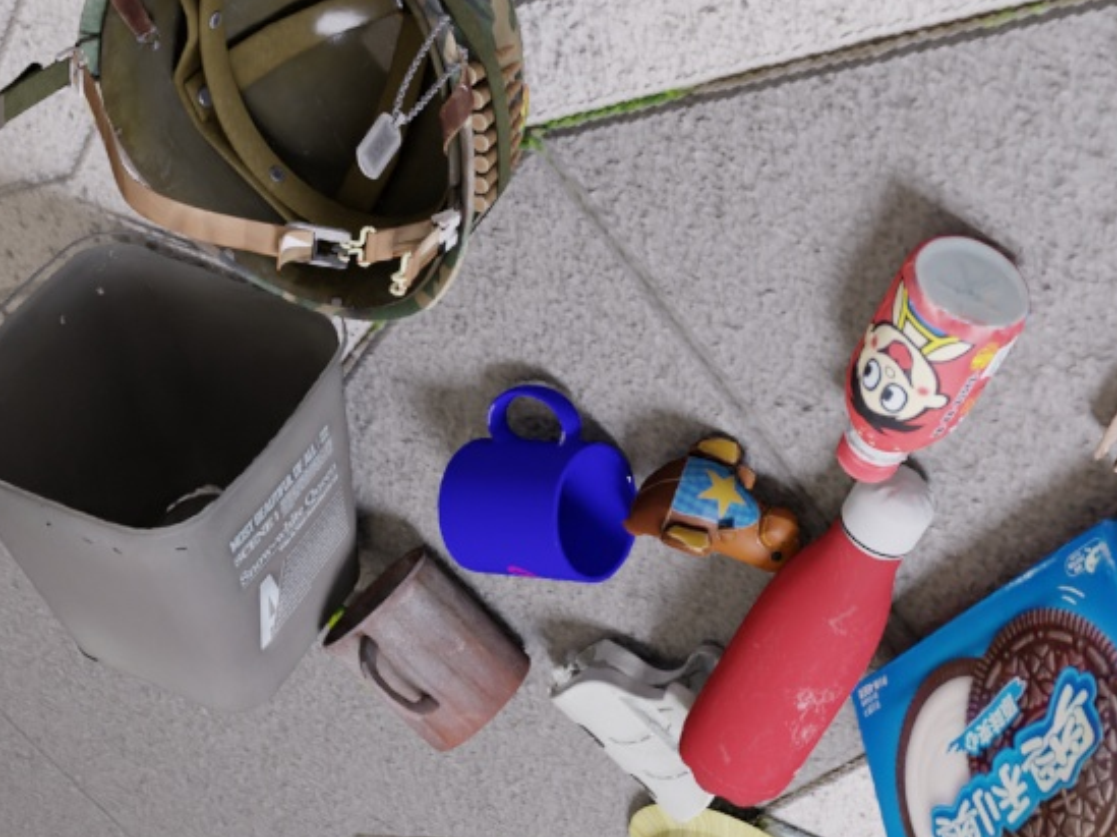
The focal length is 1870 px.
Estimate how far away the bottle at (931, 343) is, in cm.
88.6
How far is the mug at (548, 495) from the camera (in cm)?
106.4
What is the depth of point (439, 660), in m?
1.15
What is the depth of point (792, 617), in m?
0.99
